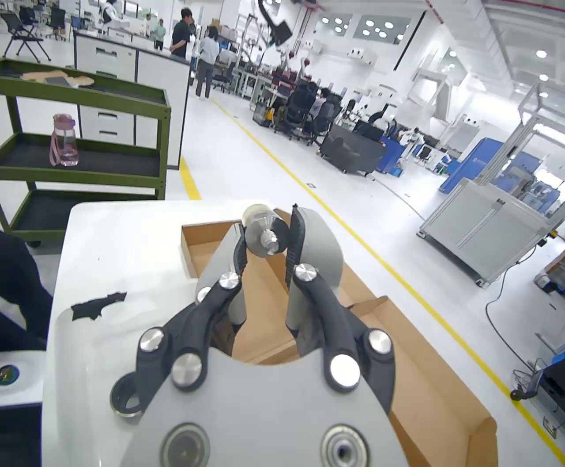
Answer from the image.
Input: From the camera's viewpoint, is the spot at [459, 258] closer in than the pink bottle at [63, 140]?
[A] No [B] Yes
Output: [A] No
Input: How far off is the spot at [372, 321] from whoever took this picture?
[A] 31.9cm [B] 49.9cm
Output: [B] 49.9cm
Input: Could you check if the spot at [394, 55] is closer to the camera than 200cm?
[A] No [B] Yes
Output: [A] No
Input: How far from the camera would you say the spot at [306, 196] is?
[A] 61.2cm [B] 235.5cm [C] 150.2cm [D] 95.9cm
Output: [B] 235.5cm
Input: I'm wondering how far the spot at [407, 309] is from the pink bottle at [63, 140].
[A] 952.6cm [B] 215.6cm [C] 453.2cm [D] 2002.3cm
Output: [B] 215.6cm
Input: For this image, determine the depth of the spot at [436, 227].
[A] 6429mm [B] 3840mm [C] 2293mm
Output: [C] 2293mm
